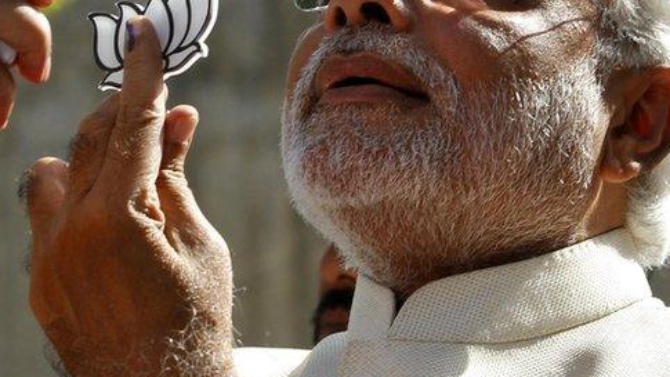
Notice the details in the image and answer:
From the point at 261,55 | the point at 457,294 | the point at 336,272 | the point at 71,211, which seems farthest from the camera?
the point at 261,55

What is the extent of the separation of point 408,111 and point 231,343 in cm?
55

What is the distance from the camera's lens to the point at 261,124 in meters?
8.04

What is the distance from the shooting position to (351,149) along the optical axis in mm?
2464

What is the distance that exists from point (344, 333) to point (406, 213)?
24 cm

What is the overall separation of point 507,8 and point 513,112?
17 cm

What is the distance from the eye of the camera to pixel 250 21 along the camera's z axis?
26.7 ft

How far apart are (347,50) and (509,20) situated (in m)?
0.26

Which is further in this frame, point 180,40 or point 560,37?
point 560,37

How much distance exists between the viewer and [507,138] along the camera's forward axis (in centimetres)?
254

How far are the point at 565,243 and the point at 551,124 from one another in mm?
181

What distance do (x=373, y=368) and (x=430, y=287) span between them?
145 millimetres

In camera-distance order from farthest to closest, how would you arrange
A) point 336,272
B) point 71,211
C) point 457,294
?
1. point 336,272
2. point 457,294
3. point 71,211

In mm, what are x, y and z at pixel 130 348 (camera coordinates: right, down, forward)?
(-233, 182, 2006)

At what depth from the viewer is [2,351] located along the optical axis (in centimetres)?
842

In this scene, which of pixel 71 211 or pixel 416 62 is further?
pixel 416 62

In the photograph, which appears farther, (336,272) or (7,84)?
(336,272)

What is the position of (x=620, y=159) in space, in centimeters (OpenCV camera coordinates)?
(44, -5, 273)

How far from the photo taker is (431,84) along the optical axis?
2497 millimetres

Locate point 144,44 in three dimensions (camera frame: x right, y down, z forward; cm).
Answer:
(-22, -17, 206)

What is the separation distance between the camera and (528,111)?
2570 mm

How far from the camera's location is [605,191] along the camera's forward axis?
2.72 m

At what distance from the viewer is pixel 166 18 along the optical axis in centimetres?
212
